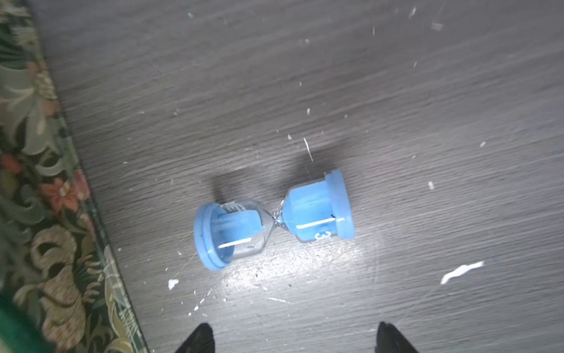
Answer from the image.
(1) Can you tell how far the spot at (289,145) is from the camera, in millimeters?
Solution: 186 mm
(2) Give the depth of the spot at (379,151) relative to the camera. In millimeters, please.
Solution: 177 mm
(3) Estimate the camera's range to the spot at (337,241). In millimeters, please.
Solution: 194 mm
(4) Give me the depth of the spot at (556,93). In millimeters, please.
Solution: 154 mm
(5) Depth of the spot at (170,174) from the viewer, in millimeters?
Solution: 203 mm
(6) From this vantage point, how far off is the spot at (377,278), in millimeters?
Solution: 195 mm
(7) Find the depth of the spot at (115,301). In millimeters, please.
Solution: 224 mm
